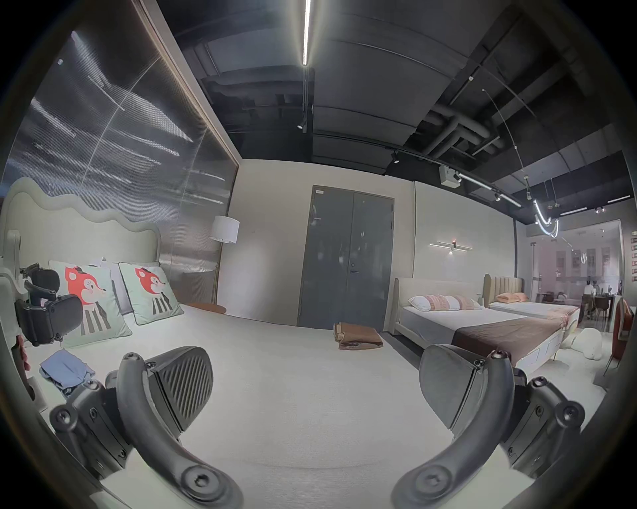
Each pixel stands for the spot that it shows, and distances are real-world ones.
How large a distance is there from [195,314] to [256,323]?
0.48 m

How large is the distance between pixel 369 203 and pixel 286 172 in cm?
152.4

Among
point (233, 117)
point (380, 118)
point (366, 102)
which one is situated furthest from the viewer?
point (233, 117)

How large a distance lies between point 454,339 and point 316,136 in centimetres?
302.6

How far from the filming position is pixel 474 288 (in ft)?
9.39

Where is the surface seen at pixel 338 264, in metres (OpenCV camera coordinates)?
(0.315, 0.145, 2.991)

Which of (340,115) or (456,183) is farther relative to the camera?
(456,183)

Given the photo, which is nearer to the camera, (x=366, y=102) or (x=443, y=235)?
(x=366, y=102)

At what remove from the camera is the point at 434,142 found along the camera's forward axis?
2.64m

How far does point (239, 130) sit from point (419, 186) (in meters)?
3.77

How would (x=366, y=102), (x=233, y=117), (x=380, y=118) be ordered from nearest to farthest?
(x=366, y=102)
(x=380, y=118)
(x=233, y=117)

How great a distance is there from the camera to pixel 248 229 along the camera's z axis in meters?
2.94

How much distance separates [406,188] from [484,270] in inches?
100.48

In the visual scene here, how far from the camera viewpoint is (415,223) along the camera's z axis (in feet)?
10.18

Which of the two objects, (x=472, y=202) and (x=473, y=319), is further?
(x=472, y=202)

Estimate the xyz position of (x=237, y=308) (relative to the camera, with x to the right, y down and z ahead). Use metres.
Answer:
(-1.315, 0.853, 2.813)

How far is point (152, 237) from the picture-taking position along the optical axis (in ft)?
4.05

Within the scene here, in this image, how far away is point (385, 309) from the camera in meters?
2.99

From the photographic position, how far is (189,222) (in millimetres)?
1904

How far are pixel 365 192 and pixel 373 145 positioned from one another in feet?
2.87

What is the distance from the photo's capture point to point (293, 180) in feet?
10.00

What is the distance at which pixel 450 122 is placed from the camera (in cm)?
206.2

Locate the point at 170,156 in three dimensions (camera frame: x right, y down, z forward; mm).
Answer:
(-1471, -979, 1319)
